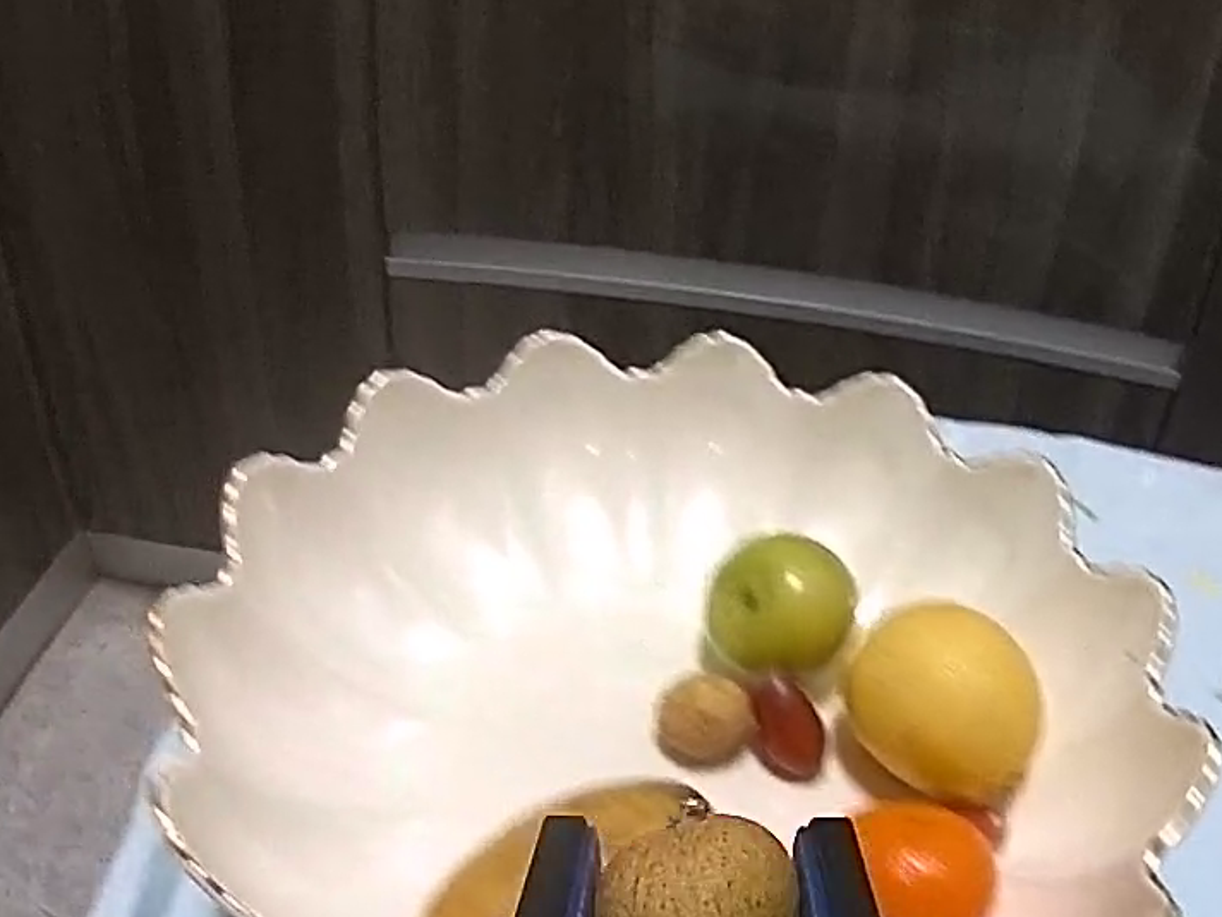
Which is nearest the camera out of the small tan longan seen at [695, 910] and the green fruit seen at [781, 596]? The small tan longan is closer to the camera.
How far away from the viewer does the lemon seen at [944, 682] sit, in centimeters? Maybe 29cm.
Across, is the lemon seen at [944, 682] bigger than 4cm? Yes.
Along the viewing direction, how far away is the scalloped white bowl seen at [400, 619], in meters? The camera is 0.33m from the scalloped white bowl seen at [400, 619].
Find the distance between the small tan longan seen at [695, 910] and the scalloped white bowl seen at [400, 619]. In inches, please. Estimated: 10in.
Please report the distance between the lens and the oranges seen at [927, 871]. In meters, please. Somewhere near 0.25m.
